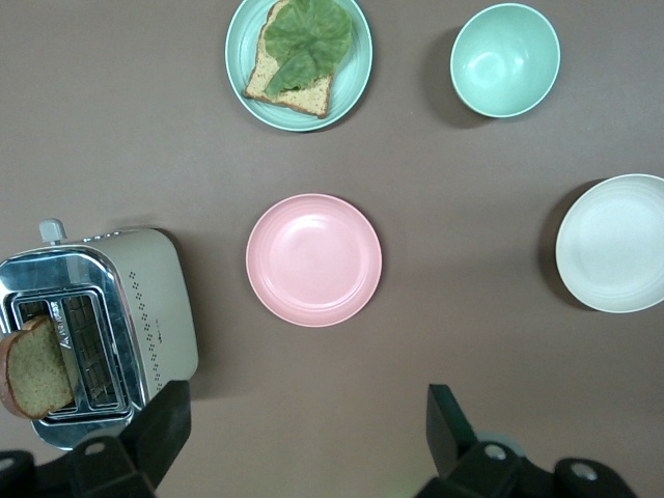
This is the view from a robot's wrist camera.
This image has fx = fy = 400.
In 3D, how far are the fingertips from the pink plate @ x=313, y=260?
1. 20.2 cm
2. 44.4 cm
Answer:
2. 44.4 cm
